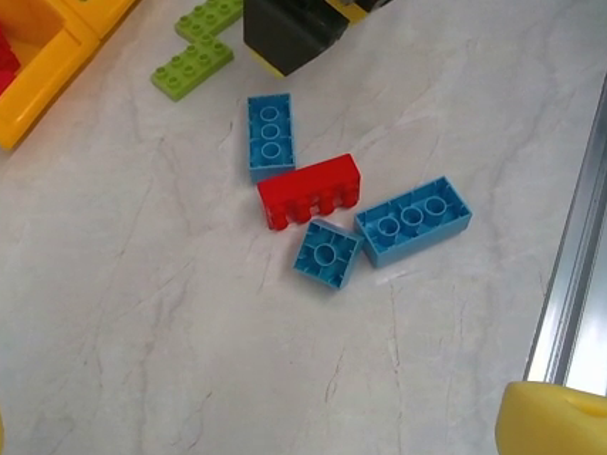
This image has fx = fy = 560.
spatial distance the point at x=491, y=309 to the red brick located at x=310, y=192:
0.13 m
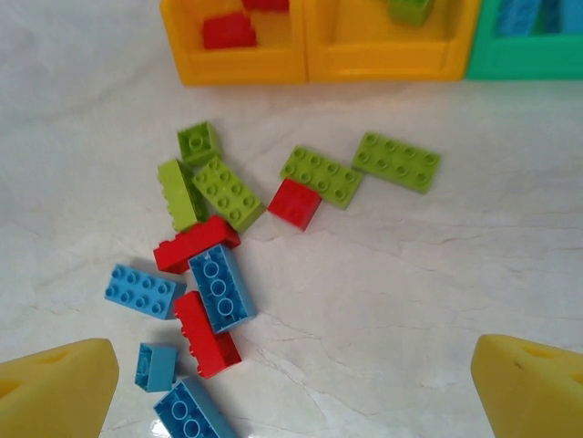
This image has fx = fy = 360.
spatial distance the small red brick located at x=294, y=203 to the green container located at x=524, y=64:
0.19 m
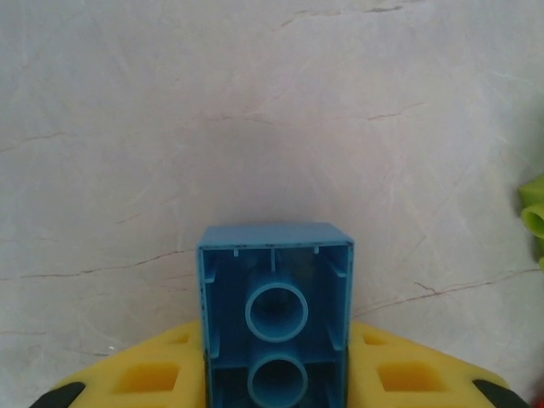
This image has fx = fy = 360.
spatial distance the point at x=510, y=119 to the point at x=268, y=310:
0.09 m
